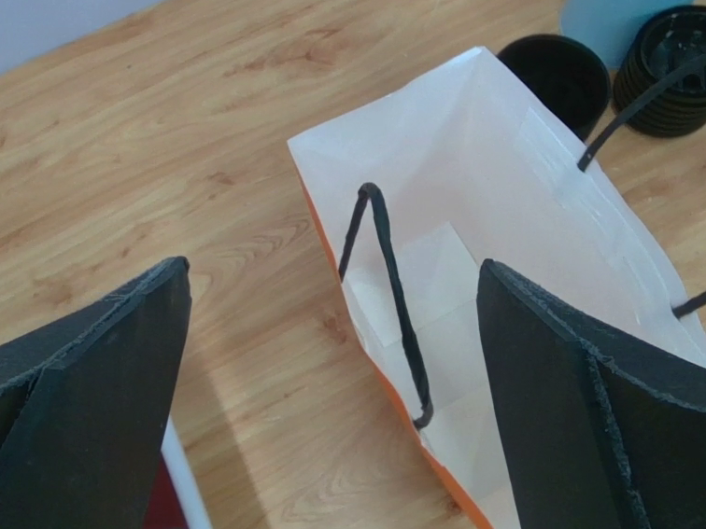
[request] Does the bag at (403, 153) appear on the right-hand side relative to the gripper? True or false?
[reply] true
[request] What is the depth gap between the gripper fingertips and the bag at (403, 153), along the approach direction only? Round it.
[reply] 0.17 m
